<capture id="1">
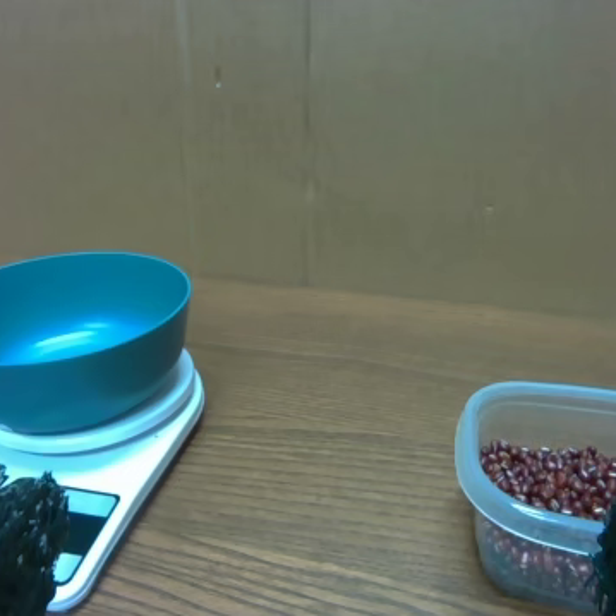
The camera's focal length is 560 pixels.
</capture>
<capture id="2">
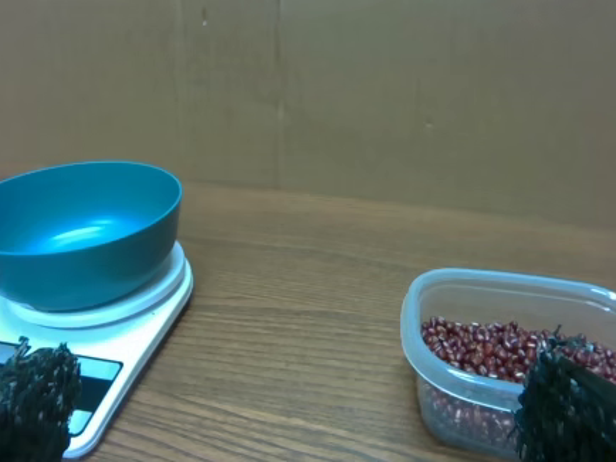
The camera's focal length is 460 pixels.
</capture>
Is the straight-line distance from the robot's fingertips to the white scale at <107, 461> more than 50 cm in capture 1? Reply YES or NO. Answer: NO
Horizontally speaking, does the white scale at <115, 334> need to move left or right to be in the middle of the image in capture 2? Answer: right
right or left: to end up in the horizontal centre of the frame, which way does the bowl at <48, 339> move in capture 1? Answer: right
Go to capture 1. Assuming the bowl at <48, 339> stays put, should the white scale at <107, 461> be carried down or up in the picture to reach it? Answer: up
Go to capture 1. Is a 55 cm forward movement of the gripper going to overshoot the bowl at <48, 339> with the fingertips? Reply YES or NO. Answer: YES
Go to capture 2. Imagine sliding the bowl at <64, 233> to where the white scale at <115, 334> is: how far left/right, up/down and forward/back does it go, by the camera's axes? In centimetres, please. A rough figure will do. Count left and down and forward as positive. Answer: -8, +7, -8
